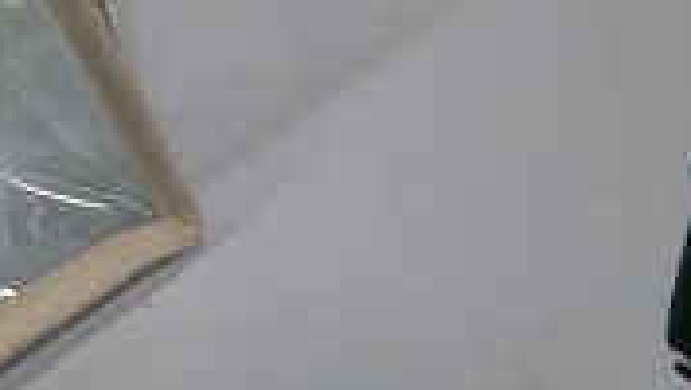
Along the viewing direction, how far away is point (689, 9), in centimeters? 30.7cm
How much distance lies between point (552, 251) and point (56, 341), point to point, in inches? 4.6in
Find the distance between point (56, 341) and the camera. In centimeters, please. 18.0cm
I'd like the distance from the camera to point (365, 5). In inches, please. 11.9in
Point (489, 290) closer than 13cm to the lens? No
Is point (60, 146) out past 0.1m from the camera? Yes
